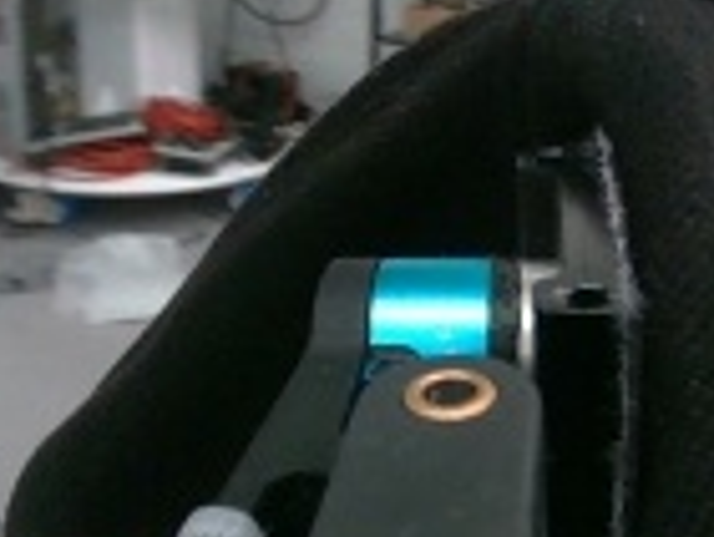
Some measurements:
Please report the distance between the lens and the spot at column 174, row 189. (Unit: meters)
Its depth is about 2.996 m.

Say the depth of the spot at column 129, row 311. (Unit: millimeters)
The depth is 2632 mm.

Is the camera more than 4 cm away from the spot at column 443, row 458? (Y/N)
Y

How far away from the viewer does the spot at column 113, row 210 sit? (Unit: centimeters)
The depth is 323.3 cm.

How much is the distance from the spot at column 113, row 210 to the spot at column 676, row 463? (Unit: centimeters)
My estimate is 322.9 cm.

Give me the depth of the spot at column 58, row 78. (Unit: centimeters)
Close to 326.6 cm.

